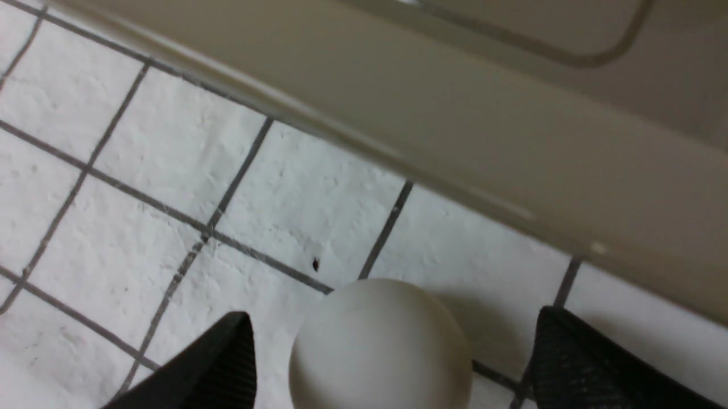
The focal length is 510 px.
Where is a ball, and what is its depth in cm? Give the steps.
Position in the image: (380, 354)
Edge pixels: (294, 343), (467, 343)
Size in pixels = 467 - 294 = 173 px
True size ~ 3.7 cm
Distance = focal length * true size / size in pixels = 510 * 3.7 / 173 = 10.9 cm
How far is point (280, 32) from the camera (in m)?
0.058
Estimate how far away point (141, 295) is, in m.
0.149
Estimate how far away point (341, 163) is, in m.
0.148
